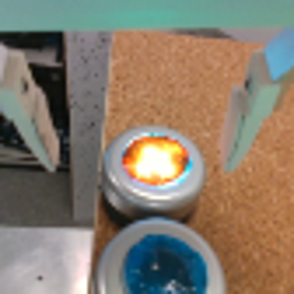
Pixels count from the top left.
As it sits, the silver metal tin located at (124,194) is 0.039 meters tall.
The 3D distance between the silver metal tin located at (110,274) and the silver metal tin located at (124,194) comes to 0.050 meters.
